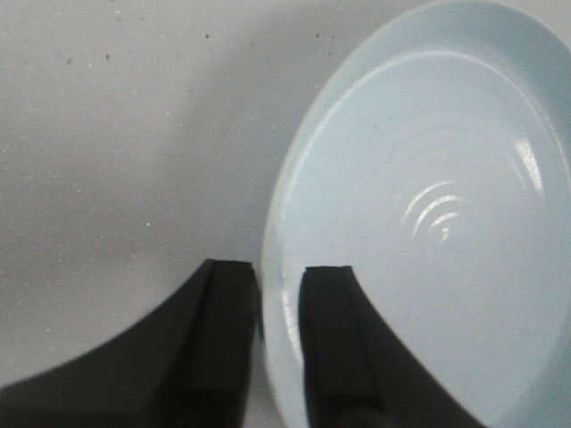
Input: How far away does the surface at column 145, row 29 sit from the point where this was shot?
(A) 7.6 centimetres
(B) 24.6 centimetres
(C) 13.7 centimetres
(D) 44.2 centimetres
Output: C
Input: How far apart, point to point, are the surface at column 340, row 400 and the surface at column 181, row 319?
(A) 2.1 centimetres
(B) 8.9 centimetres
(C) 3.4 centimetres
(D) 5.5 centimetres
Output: C
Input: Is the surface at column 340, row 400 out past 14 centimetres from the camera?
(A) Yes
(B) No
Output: B
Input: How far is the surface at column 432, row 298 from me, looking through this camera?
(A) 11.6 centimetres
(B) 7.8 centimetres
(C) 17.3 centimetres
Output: C
